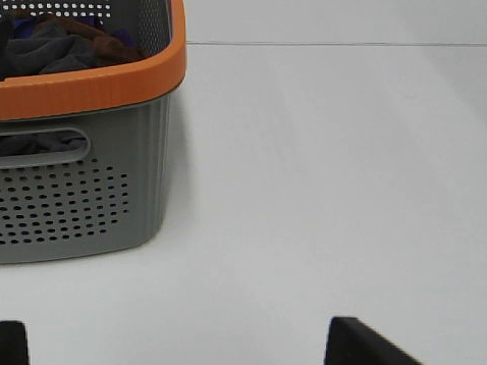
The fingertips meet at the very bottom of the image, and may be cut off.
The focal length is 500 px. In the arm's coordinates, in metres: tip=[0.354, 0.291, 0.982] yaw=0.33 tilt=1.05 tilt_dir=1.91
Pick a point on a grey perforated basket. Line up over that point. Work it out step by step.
Grey perforated basket: at (23, 205)
Going straight down, the gripper lands: below the image
Error right in the image: about -0.112 m
Error up in the image: about 0.199 m
Image right, in the arm's axes = (cos(yaw), sin(yaw)) = (cos(0.33), sin(0.33)) = (0.946, 0.324)
Image up, in the arm's axes = (-sin(yaw), cos(yaw)) = (-0.324, 0.946)
Move = error right * image right + error up * image up = -0.112 * (0.946, 0.324) + 0.199 * (-0.324, 0.946) = (-0.170, 0.152) m
New position = tip + move = (0.354, 0.291) + (-0.170, 0.152) = (0.184, 0.443) m
Distance to move = sqrt((-0.170)^2 + 0.152^2) = 0.228 m
Lined up already (within 0.02 m)? 0.228 >= 0.02, so no
